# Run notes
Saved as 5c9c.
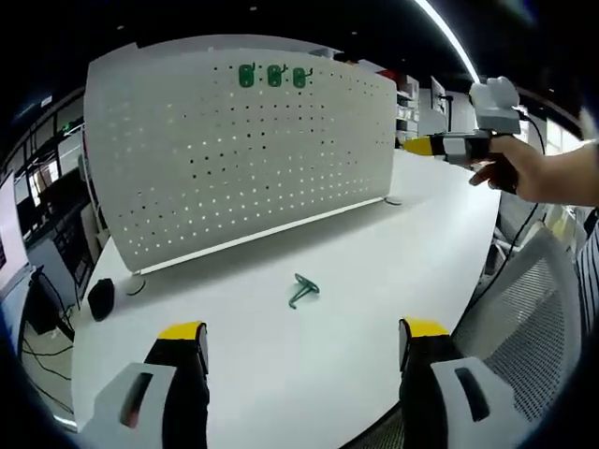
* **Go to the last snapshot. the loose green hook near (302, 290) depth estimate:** 275 mm.
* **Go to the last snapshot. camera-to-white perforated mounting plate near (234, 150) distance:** 302 mm.
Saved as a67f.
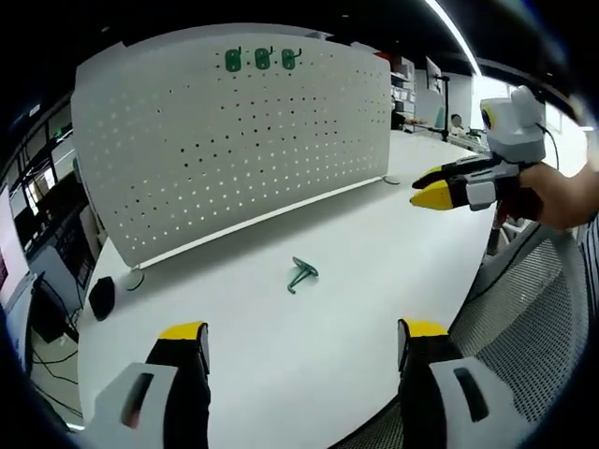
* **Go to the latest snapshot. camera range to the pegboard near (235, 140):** 297 mm.
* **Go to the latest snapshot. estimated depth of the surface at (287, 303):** 237 mm.
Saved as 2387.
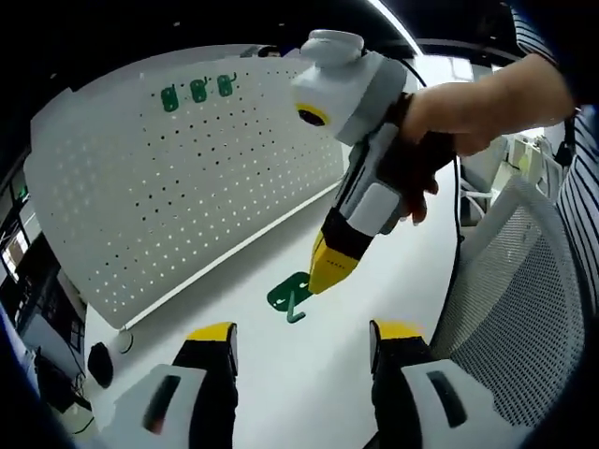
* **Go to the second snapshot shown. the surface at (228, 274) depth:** 283 mm.
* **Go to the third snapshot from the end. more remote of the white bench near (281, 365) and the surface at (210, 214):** The surface at (210, 214).
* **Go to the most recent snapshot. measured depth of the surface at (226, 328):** 93 mm.
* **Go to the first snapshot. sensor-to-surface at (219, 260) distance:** 341 mm.
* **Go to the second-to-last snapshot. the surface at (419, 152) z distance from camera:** 882 mm.
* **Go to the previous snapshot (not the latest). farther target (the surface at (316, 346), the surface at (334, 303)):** The surface at (334, 303).
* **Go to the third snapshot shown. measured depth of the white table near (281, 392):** 160 mm.
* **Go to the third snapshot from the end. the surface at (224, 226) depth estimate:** 355 mm.
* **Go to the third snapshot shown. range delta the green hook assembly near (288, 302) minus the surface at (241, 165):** -78 mm.
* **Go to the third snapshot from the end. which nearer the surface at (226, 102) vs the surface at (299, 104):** The surface at (226, 102).
